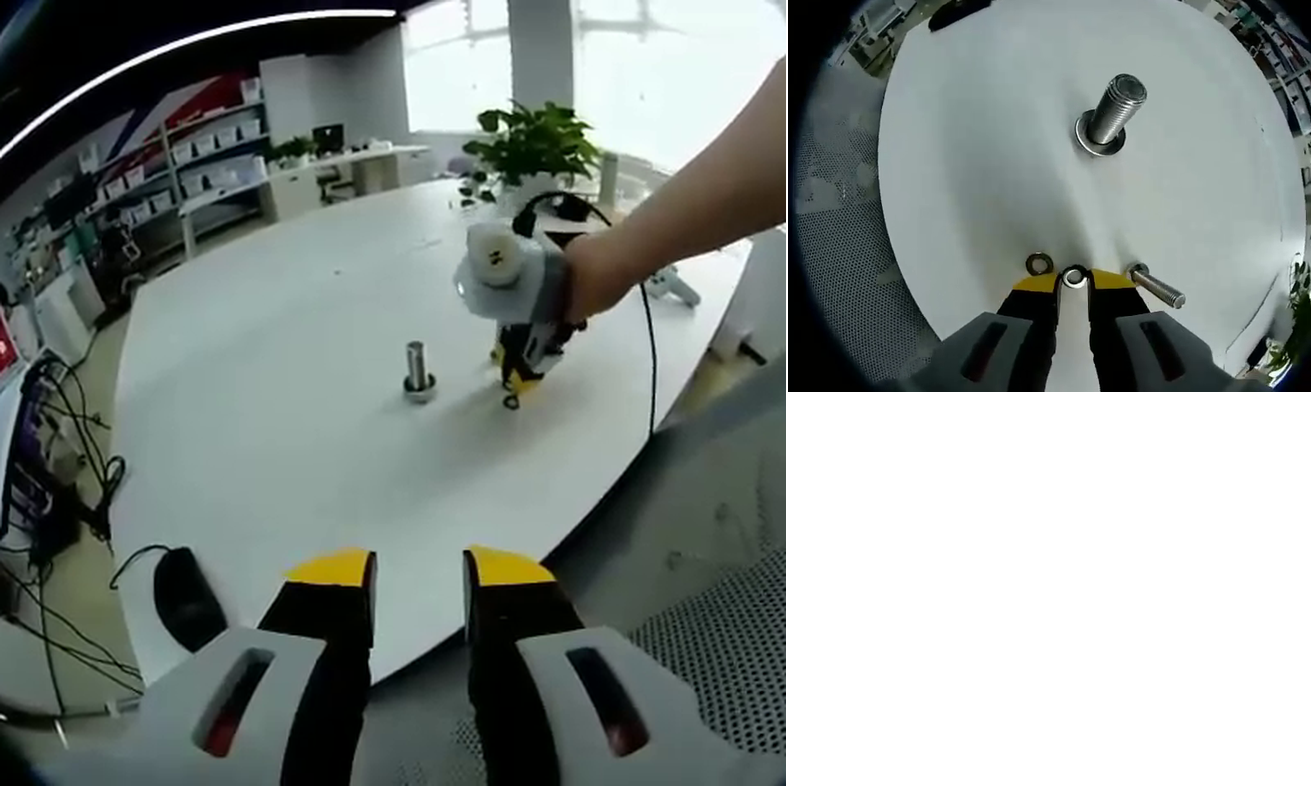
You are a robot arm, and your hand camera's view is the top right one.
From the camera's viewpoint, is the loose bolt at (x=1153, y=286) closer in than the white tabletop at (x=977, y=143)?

yep

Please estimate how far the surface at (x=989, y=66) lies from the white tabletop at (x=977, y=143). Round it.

9 centimetres

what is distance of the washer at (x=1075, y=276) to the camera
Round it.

12 centimetres

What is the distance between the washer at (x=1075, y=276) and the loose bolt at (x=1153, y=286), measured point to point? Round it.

6 centimetres

